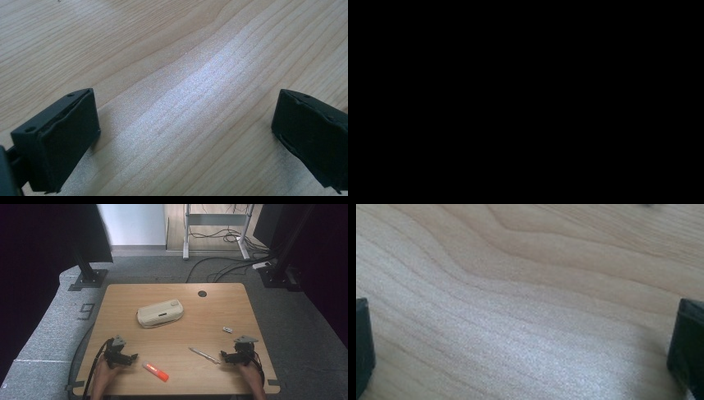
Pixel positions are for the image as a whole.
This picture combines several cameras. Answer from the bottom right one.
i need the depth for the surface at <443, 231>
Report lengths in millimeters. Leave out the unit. 115
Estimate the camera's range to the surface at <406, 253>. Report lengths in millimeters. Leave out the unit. 109
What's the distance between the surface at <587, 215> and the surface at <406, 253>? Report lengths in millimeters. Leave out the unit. 73
